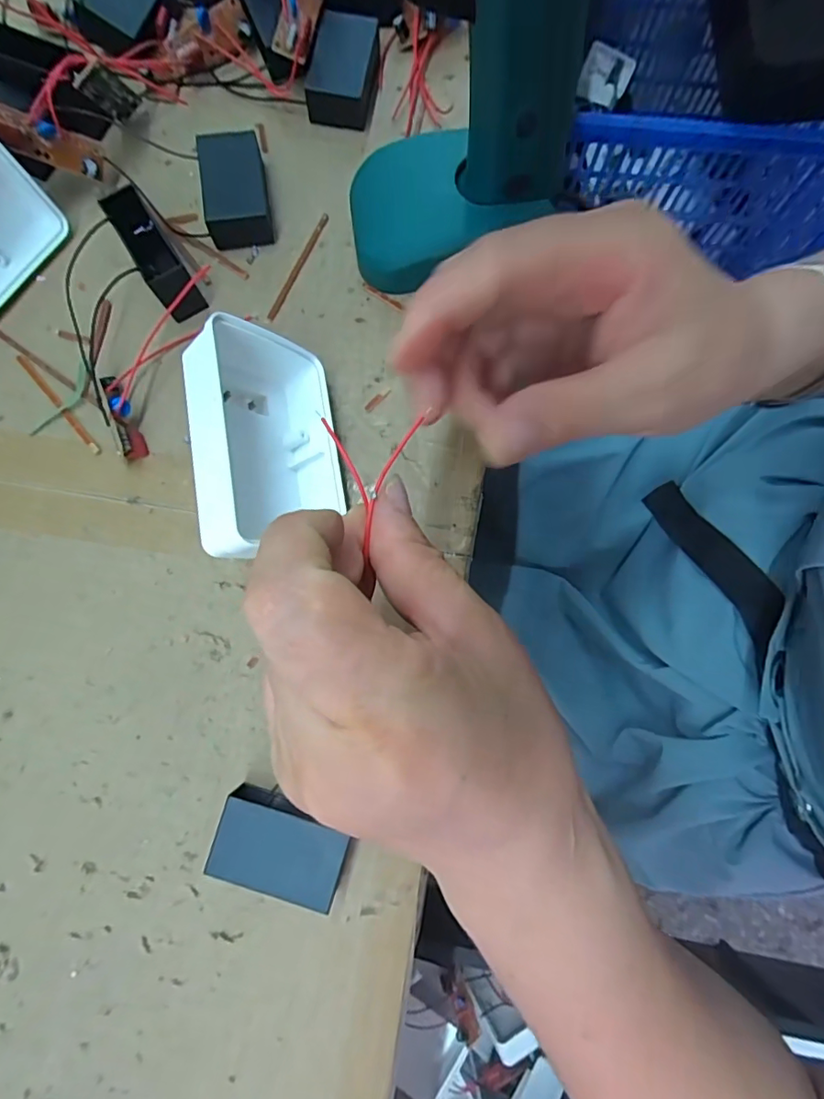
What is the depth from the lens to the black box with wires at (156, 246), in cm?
23.1
